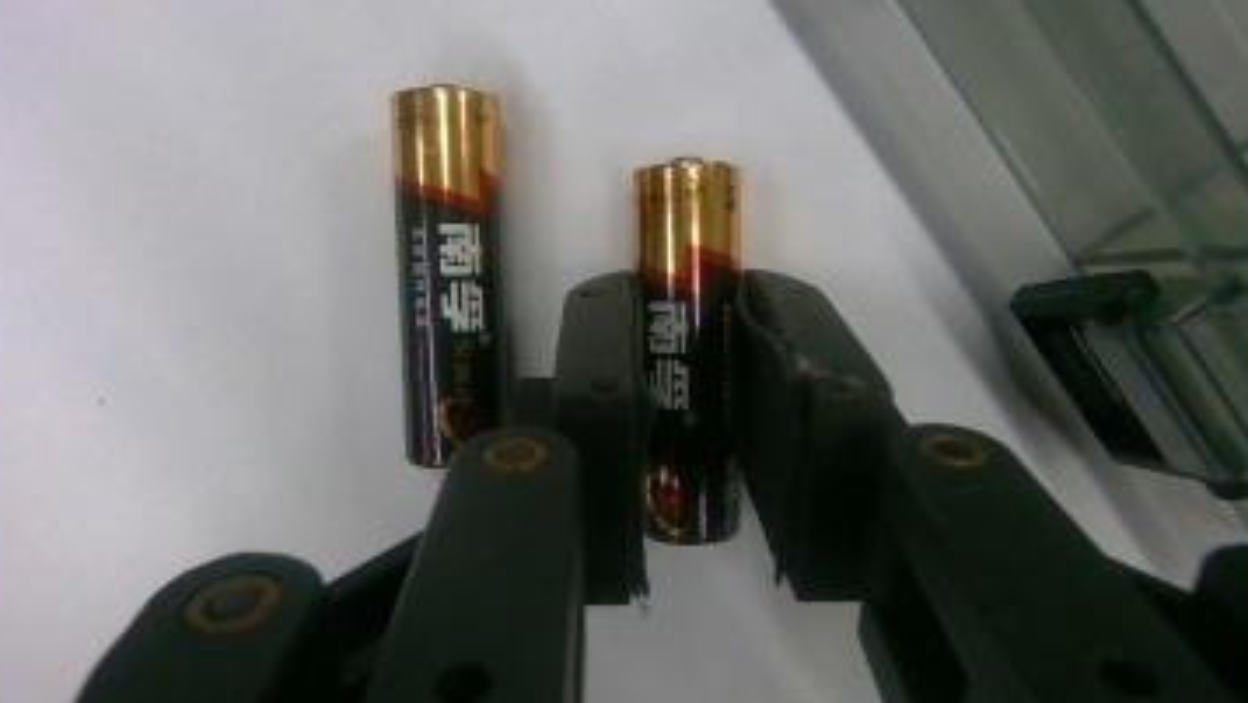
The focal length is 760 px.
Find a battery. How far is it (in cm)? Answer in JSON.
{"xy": [686, 190], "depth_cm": 8.8}
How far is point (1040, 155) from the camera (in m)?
0.100
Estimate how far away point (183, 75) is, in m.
0.110
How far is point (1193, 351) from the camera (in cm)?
7.6
